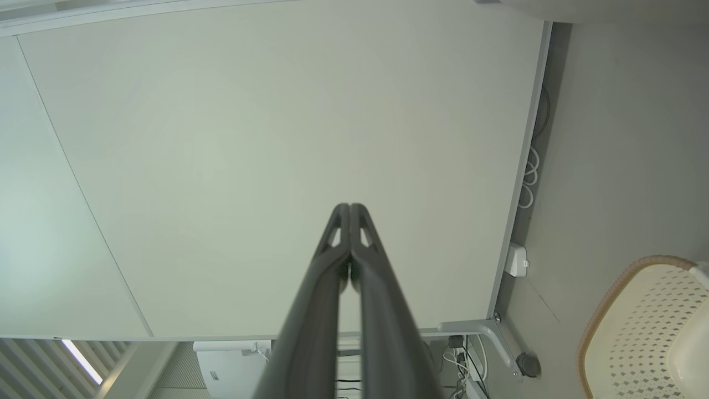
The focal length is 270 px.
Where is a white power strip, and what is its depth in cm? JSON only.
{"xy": [518, 260], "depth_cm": 80.2}
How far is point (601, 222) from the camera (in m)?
0.534
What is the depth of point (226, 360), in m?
1.037
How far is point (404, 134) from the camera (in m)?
0.641
